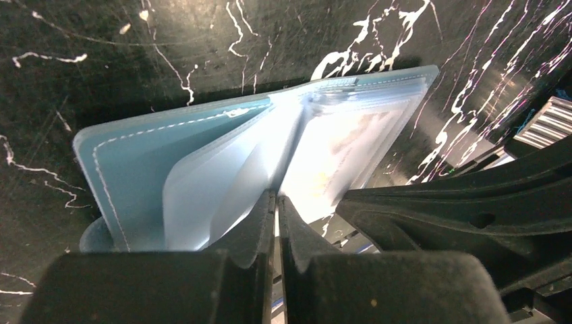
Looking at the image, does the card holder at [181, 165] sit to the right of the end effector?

No.

